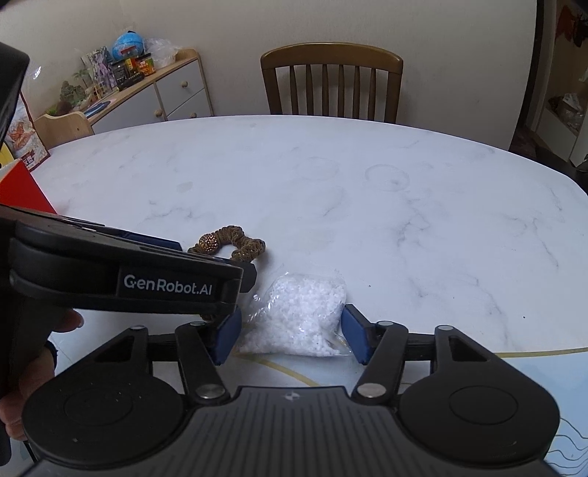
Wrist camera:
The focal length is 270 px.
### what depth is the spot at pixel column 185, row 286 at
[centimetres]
about 9.5 centimetres

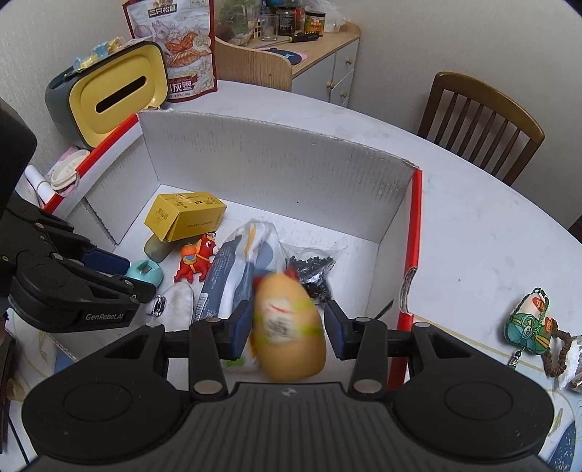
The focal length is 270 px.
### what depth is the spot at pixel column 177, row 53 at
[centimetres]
about 35.7 centimetres

